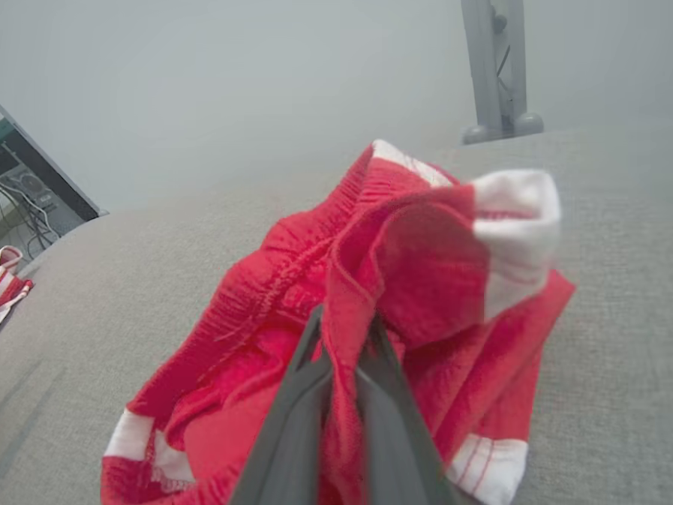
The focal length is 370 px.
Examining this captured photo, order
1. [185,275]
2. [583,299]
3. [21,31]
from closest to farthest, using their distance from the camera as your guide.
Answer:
[583,299] → [185,275] → [21,31]

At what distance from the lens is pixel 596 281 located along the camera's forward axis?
0.174 m

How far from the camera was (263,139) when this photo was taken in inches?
28.28

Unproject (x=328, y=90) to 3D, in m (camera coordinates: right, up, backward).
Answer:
(-0.014, 0.264, -0.620)

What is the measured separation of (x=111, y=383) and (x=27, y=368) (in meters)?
0.131

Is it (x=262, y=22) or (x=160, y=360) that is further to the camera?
(x=262, y=22)

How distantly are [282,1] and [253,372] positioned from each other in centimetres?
58.1

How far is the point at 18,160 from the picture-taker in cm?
133.6

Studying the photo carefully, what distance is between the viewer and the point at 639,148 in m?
0.239

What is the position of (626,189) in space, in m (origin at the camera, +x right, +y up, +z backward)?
(0.170, 0.037, -0.214)

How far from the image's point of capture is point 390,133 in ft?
2.086

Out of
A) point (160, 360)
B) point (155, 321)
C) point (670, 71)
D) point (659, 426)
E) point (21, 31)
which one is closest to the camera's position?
point (659, 426)

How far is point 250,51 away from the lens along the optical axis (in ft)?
2.013

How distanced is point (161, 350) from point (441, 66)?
1.722ft

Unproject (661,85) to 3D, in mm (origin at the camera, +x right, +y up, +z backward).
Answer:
(425, 220, -479)

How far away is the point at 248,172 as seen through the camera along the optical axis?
30.71 inches

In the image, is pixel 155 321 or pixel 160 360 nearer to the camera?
pixel 160 360

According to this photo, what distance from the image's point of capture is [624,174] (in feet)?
0.738

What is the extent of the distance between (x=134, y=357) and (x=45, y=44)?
758 mm

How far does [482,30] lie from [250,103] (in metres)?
0.388

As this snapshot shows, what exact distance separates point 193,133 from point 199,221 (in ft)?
1.419

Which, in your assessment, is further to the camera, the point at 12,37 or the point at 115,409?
the point at 12,37

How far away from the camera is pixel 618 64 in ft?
1.579
